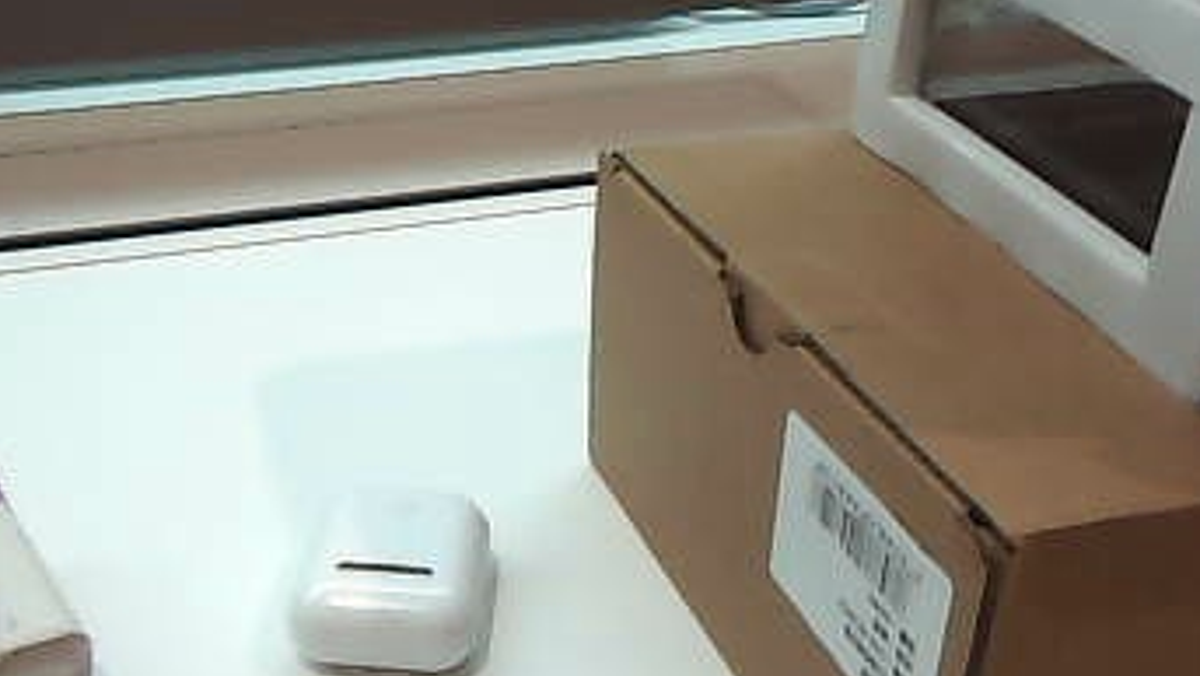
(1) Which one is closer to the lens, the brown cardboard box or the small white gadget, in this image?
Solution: the brown cardboard box
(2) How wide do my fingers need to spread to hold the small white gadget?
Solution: 43 mm
